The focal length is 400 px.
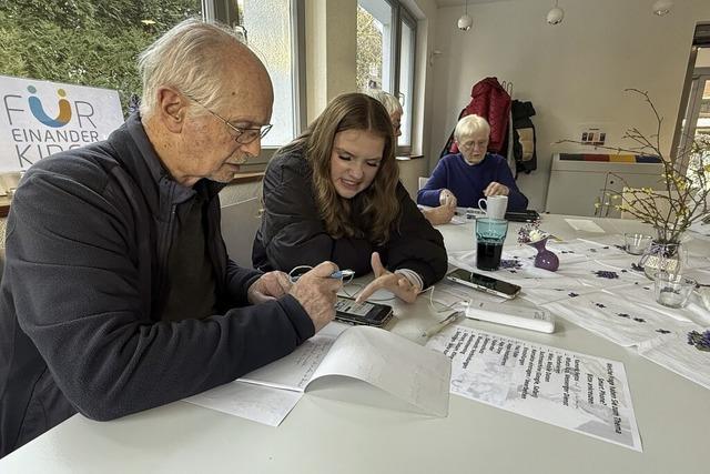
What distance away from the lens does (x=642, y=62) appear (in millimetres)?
4254

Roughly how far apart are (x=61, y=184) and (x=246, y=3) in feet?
6.05

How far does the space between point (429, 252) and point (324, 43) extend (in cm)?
180

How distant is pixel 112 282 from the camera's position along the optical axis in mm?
573

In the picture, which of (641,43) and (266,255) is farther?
(641,43)

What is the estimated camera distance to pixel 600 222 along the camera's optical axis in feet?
6.55

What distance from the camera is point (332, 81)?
2537 millimetres

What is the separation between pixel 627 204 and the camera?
4.88 ft

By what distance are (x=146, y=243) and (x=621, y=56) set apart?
5194mm

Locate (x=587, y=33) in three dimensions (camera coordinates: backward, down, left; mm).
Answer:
(-4348, -2183, -2500)

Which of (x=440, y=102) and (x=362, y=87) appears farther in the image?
(x=440, y=102)

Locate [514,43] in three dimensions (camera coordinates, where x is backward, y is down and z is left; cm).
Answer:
(-459, -219, -181)

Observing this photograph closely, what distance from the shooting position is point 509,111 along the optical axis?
4.39 meters

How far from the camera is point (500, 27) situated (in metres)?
4.60

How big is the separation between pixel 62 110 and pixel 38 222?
905 millimetres

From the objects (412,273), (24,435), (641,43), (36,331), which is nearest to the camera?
(36,331)

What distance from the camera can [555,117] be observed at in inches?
181

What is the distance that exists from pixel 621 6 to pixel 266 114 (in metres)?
5.01

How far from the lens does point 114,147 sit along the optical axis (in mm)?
728

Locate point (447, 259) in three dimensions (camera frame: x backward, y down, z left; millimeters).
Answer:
(-1228, 67, -281)

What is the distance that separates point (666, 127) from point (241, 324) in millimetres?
5277

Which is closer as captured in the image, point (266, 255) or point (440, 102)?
point (266, 255)

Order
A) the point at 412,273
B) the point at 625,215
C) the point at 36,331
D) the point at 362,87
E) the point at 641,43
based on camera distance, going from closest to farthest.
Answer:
1. the point at 36,331
2. the point at 412,273
3. the point at 625,215
4. the point at 362,87
5. the point at 641,43
